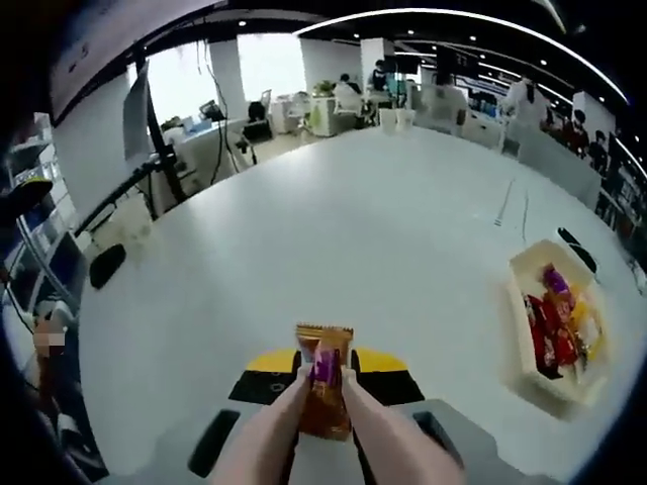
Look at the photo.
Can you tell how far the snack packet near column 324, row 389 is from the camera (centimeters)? about 9.9 cm
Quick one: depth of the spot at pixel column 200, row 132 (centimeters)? about 148.9 cm
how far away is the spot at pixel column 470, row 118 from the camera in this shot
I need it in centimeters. about 127.5 cm
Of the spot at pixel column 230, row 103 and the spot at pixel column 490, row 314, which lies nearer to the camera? the spot at pixel column 490, row 314
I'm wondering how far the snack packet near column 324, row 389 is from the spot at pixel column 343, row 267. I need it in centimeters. about 12.7 cm
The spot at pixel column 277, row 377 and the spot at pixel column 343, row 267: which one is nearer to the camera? the spot at pixel column 277, row 377
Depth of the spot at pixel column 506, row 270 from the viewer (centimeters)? about 18.3 cm
